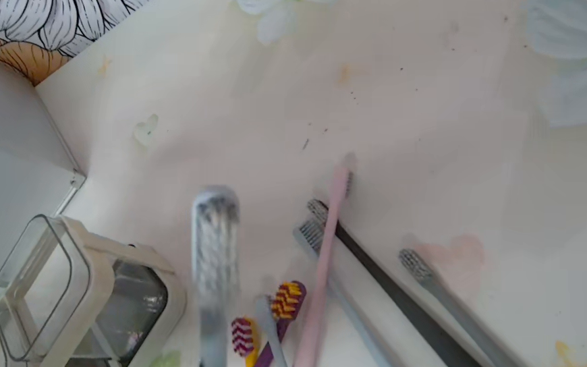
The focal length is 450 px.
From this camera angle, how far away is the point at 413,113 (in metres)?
0.330

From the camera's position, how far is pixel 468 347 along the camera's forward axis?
0.908ft

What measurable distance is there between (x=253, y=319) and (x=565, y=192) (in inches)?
7.77

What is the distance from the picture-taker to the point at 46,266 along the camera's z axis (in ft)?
1.010

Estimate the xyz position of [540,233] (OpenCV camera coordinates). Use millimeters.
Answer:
(125, 23, 280)

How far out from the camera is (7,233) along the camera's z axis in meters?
0.431

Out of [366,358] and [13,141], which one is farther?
[13,141]

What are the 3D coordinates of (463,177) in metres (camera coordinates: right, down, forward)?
(0.097, -0.004, 0.304)

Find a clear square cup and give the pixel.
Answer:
(42,291)

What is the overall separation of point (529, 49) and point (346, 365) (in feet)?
0.692

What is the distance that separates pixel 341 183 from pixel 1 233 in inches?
13.94

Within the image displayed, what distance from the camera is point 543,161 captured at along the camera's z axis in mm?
290

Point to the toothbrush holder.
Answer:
(147,285)

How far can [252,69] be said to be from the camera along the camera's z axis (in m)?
0.406

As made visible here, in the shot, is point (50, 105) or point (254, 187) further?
point (50, 105)

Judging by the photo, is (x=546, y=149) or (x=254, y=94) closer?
(x=546, y=149)

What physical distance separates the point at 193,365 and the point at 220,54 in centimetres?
25.9

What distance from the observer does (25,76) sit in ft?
1.902

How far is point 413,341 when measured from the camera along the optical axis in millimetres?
288
